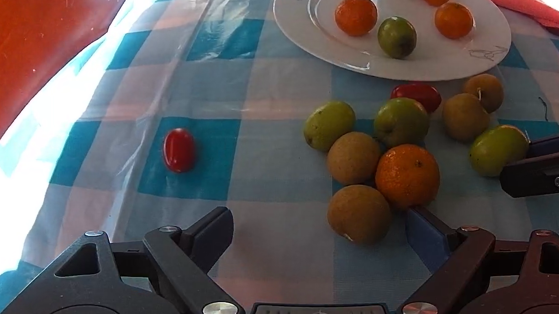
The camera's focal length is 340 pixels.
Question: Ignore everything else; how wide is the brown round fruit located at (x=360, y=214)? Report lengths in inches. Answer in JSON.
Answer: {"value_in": 1.2}

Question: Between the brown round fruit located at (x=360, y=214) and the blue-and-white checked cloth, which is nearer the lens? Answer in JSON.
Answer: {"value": "brown round fruit"}

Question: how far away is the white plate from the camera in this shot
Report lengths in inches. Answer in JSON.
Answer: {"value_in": 11.2}

